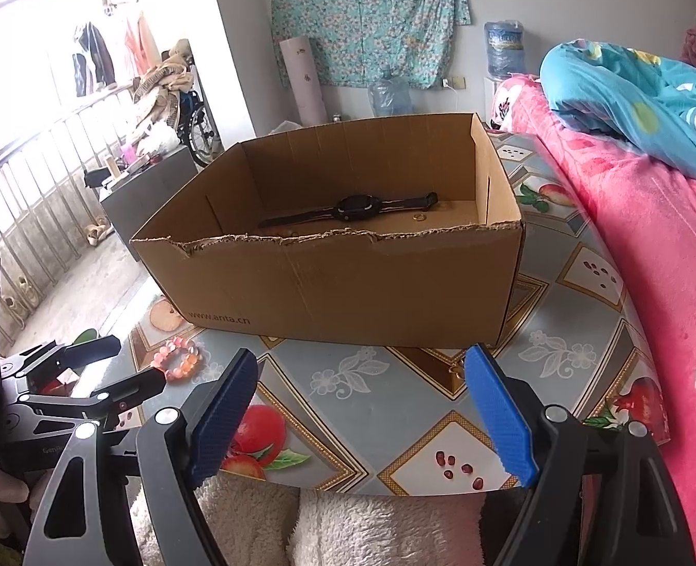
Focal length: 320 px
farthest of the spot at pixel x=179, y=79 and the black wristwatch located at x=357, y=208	spot at pixel x=179, y=79
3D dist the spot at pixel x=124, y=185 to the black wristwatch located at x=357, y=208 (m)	1.47
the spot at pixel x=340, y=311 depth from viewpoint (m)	0.22
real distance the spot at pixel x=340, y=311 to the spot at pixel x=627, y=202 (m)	0.35
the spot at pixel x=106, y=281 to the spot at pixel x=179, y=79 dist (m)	1.39
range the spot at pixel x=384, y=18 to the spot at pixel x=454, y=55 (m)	0.53
